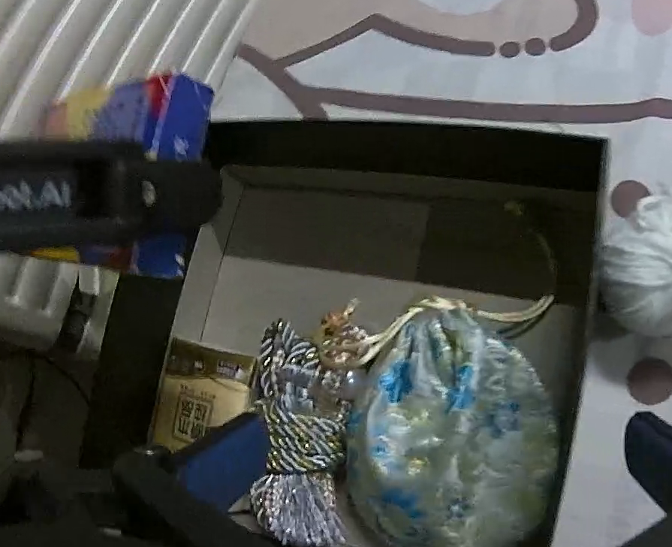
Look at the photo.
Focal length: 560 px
The distance separating the surface at [316, 458] and the surface at [444, 2] is roughly 26.4 centimeters.
The z-distance from the camera to the surface at [535, 408] is 19.6 centimeters.
When the surface at [444, 2] and the surface at [316, 458] are compared by distance to the camera, the closer is the surface at [316, 458].
Measured from the camera, the surface at [450, 332] is 21.2 centimeters away.
